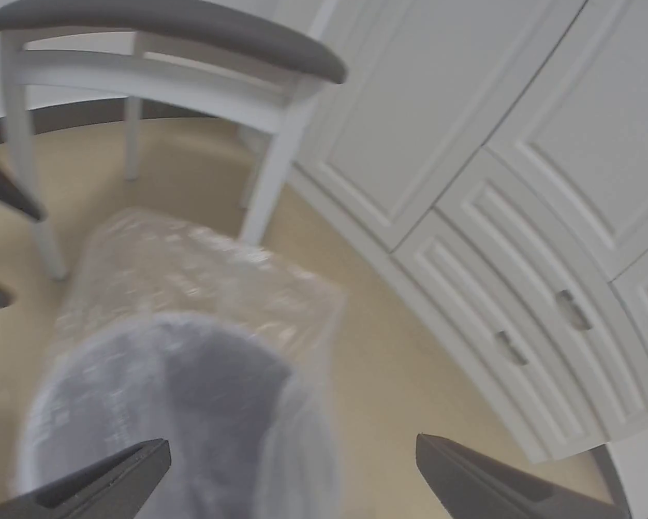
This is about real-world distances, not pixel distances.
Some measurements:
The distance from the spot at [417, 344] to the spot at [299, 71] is 65.8 centimetres.
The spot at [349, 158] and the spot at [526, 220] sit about 48.1 centimetres from each other.
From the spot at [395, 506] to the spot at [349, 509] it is 10.0 centimetres.
